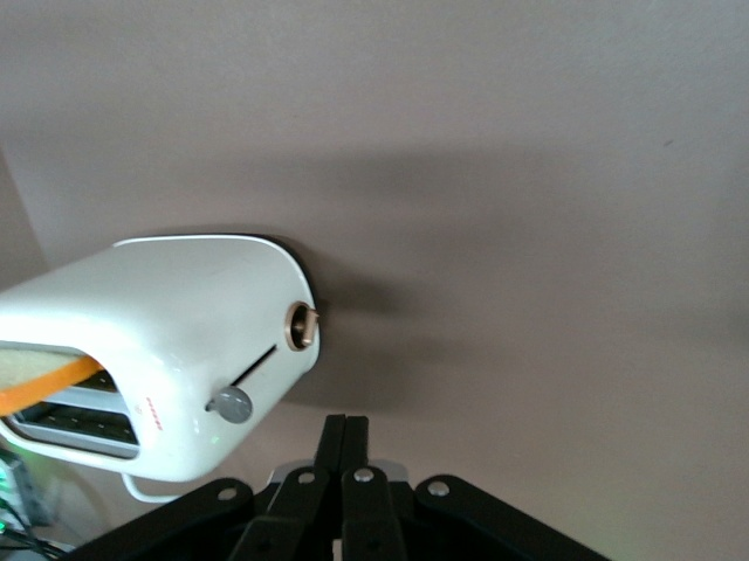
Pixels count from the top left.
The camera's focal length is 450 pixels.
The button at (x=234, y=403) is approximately 0.025 metres in width.
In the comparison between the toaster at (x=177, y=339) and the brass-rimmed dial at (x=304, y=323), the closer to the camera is the toaster.
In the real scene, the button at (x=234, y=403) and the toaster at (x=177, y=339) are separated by 0.049 metres, point to point.
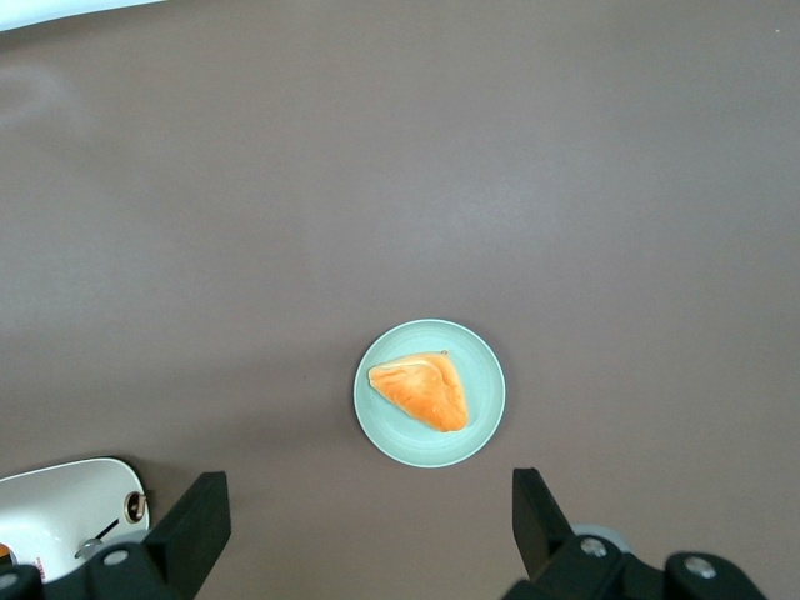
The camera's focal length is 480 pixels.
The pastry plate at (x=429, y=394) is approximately 0.198 metres in width.
